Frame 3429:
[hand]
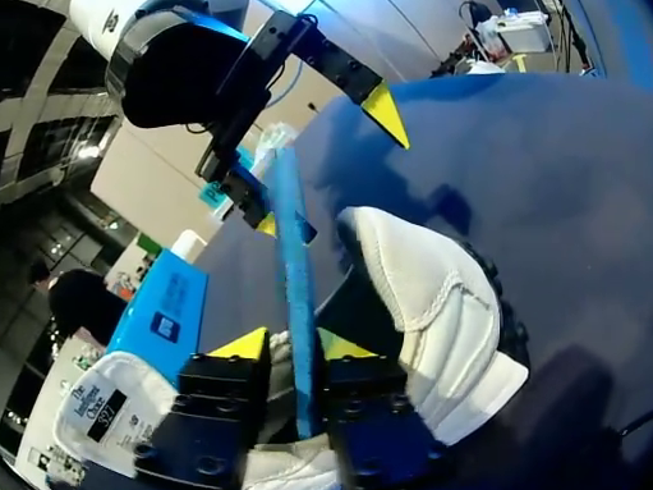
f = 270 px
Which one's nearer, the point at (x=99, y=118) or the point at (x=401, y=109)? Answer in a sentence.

Of the point at (x=99, y=118) and the point at (x=401, y=109), nearest the camera position is the point at (x=401, y=109).

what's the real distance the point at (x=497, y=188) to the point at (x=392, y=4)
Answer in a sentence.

The direct distance between the point at (x=497, y=188) and the point at (x=392, y=4) works out to 92.9 in.

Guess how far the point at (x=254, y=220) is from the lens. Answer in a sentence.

The distance from the camera to the point at (x=254, y=220) is 6.9 in.

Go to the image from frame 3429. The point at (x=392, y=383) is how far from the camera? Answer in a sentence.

From the lens, the point at (x=392, y=383) is about 3.0 in away.

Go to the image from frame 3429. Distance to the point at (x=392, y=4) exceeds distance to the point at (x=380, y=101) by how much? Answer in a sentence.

From the camera, the point at (x=392, y=4) is more distant than the point at (x=380, y=101) by 54.5 in.

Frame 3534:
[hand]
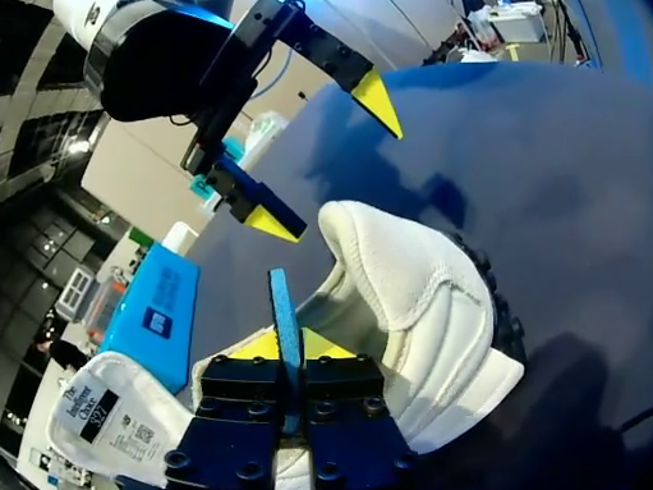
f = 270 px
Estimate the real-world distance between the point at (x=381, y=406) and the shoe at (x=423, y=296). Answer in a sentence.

The point at (x=381, y=406) and the shoe at (x=423, y=296) sit about 1.4 in from each other.

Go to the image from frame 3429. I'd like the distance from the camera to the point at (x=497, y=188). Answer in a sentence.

The distance from the camera to the point at (x=497, y=188) is 7.4 in.

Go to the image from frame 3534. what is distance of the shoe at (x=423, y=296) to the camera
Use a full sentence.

The distance between the camera and the shoe at (x=423, y=296) comes out to 3.2 in.

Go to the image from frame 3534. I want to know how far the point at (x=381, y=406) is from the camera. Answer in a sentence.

Measured from the camera, the point at (x=381, y=406) is 2.6 in away.

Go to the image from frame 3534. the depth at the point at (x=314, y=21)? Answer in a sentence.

From the lens, the point at (x=314, y=21) is about 58.0 in away.

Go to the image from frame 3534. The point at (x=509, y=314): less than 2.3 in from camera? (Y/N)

N

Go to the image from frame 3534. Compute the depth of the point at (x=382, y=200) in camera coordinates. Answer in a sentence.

By my estimate, the point at (x=382, y=200) is 10.9 in from the camera.

